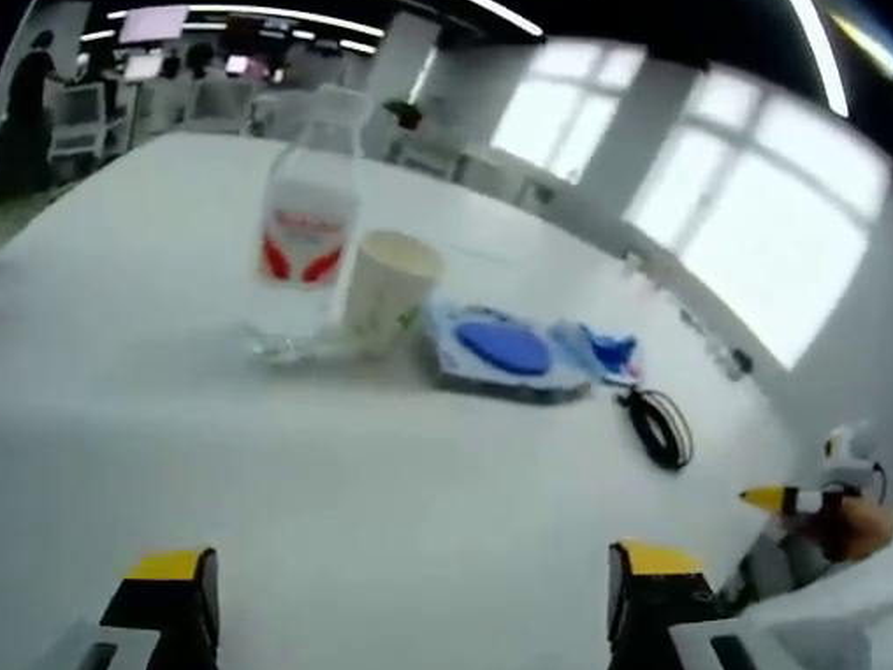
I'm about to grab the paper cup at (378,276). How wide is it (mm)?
Roughly 53 millimetres.
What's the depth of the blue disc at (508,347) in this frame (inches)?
That's 13.7 inches.
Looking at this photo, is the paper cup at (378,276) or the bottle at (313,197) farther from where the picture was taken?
The paper cup sits farther back.
